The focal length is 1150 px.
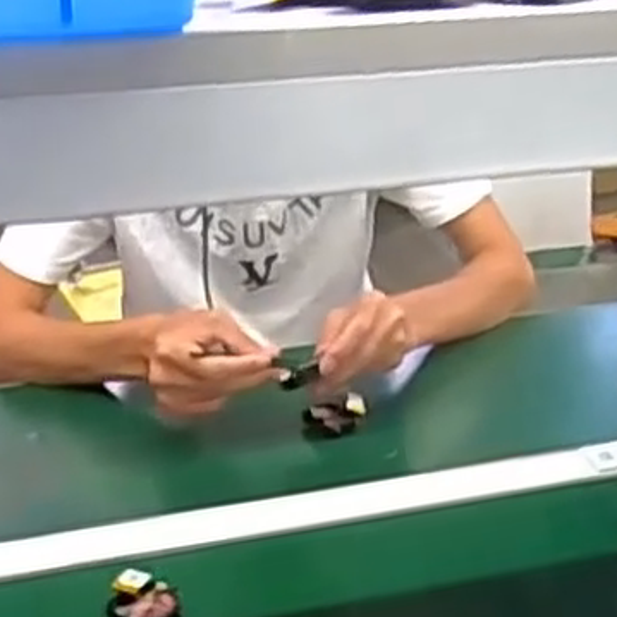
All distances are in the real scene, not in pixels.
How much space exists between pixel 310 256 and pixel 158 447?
0.918 feet

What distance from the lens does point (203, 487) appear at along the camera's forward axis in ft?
3.304

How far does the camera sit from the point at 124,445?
1057 mm

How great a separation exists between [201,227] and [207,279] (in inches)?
2.12

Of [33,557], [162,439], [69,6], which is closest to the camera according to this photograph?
[69,6]

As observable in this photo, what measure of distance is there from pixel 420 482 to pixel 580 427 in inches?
12.16

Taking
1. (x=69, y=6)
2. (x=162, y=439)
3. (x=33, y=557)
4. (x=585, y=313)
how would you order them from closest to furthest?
(x=69, y=6)
(x=33, y=557)
(x=162, y=439)
(x=585, y=313)

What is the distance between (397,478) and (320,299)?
0.327 m

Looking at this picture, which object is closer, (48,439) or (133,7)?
(133,7)

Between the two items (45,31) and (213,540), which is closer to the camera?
(45,31)

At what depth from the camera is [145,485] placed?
1.017 m

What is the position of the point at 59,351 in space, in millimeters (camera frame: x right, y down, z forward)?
(-224, 37, 1072)

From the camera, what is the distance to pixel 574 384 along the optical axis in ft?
3.903

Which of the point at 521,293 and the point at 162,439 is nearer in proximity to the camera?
the point at 162,439

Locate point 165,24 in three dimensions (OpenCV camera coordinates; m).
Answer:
(-0.042, -0.084, 0.337)

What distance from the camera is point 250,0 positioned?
15.19 inches

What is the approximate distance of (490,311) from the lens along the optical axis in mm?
1156

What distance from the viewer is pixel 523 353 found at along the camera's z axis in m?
1.195

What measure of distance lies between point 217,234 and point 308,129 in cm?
80.2

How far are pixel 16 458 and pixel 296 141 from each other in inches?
28.60

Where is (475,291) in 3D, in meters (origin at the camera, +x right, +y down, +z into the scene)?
(0.166, -0.017, 1.152)

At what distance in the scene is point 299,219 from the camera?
1.200 m

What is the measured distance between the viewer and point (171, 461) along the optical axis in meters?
1.034
